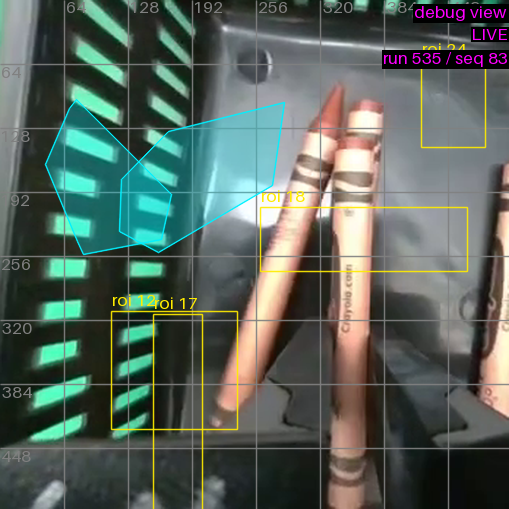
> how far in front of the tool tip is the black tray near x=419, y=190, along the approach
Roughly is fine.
2 cm
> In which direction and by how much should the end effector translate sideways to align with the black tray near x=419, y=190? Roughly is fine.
right 2 cm
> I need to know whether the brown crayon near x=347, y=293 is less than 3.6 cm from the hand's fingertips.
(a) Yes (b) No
(a)
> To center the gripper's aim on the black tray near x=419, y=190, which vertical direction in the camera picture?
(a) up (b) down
(a)
